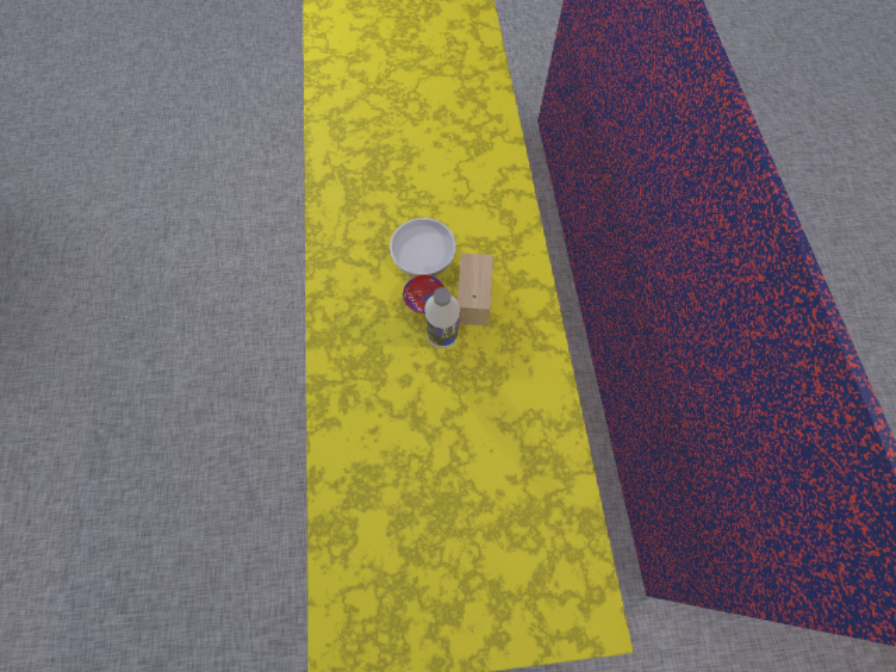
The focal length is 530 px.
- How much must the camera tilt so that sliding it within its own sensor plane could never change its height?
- roughly 23 deg
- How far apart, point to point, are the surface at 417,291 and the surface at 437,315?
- roughly 180 mm
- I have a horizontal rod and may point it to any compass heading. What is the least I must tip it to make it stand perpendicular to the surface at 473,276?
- roughly 90 deg
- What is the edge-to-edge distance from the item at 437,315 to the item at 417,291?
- roughly 10 mm
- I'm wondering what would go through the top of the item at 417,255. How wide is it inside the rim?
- roughly 132 mm
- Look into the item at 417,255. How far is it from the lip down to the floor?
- roughly 20 mm
